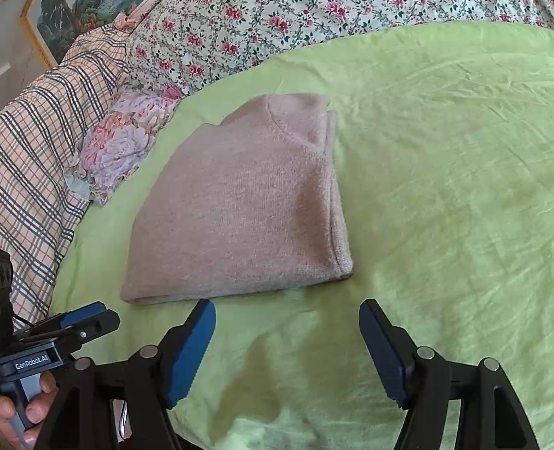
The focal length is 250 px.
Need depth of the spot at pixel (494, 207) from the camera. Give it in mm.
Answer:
115
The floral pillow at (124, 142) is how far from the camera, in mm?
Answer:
604
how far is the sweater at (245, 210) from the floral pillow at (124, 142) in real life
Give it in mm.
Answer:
637
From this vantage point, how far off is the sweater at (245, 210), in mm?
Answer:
194
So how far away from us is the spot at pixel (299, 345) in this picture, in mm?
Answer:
139
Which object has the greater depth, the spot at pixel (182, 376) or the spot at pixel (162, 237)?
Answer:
spot at pixel (162, 237)
